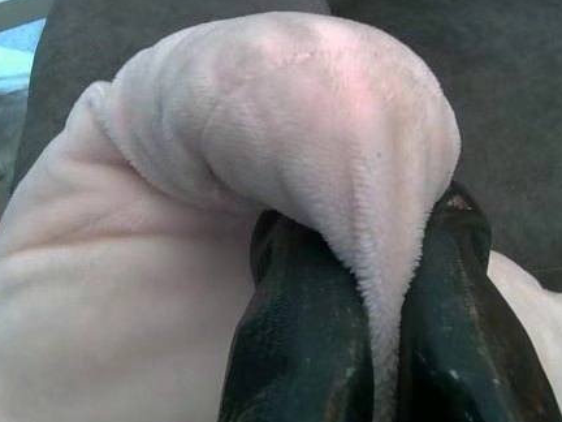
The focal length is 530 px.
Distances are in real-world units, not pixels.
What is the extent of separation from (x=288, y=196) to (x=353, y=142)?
0.011 meters

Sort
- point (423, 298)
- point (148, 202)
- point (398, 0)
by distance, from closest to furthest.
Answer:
point (423, 298)
point (148, 202)
point (398, 0)

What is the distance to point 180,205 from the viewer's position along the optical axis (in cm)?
11.5

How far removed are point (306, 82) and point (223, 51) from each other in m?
0.019

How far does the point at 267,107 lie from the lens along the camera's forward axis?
0.220 feet

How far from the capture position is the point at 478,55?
0.534 metres

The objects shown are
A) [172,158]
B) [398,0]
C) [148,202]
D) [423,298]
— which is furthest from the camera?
[398,0]

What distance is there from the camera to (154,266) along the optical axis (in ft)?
0.392

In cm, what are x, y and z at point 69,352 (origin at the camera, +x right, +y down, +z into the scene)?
(-4.6, 3.1, 12.2)

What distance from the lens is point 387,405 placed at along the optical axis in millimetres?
64

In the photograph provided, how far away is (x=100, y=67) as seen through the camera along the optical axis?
37.1cm

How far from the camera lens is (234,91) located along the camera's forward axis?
7.1 cm

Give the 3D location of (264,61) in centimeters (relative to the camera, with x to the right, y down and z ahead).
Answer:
(-0.2, -2.0, 7.1)

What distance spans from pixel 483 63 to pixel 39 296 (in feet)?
1.681

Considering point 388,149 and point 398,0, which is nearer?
point 388,149

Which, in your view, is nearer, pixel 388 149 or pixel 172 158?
pixel 388 149

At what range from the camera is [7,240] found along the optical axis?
5.16 inches

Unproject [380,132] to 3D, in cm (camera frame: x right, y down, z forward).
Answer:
(1.2, -1.0, 6.3)

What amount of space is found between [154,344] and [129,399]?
13mm

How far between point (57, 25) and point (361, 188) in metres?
0.435

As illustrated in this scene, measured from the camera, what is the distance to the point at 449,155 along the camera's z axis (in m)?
0.072

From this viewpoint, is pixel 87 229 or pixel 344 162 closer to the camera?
pixel 344 162
